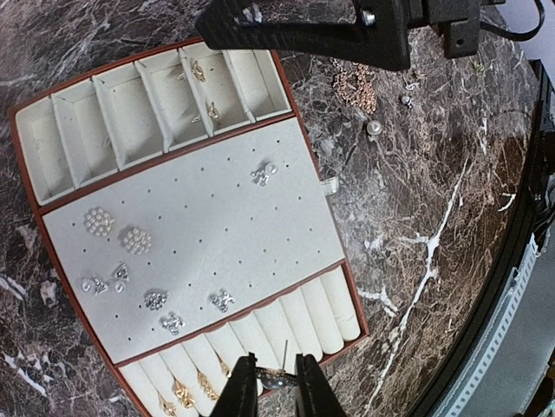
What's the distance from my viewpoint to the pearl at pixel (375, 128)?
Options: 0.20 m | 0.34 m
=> 0.20 m
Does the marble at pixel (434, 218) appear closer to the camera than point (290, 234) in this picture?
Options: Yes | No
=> No
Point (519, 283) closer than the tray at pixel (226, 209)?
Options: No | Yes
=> No
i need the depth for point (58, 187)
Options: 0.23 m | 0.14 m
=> 0.14 m
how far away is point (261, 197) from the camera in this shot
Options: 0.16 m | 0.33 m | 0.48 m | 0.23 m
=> 0.16 m
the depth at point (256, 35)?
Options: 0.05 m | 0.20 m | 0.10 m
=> 0.10 m
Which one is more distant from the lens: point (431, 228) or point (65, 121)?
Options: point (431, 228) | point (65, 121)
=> point (431, 228)
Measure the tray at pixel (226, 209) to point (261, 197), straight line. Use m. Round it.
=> 0.02 m
